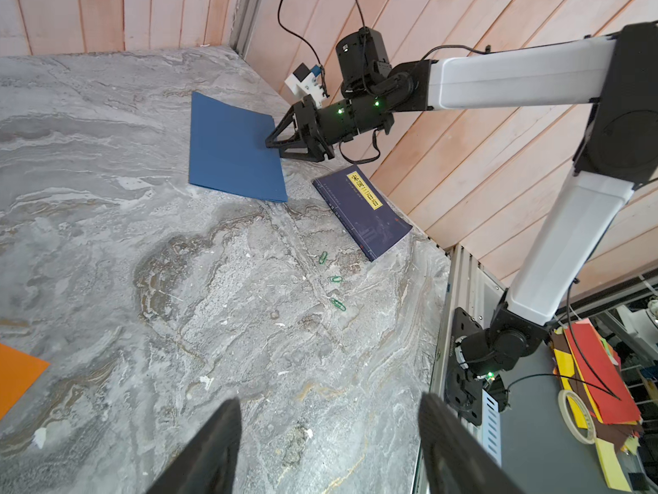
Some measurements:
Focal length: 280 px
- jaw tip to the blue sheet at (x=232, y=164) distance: 43.3 cm
